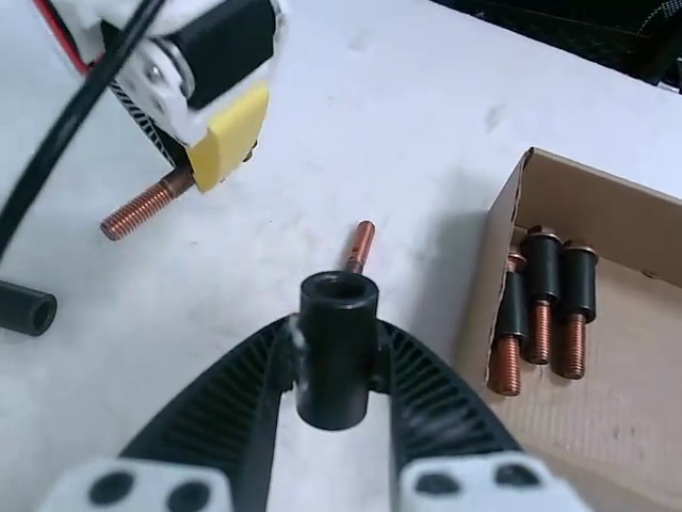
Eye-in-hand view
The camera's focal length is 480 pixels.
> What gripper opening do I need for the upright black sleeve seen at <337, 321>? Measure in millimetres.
20
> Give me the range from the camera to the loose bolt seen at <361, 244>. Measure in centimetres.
24.1
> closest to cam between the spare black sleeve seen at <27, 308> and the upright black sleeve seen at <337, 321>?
upright black sleeve
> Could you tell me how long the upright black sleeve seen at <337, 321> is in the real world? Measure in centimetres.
4.0
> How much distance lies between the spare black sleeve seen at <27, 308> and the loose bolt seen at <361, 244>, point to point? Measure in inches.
5.7
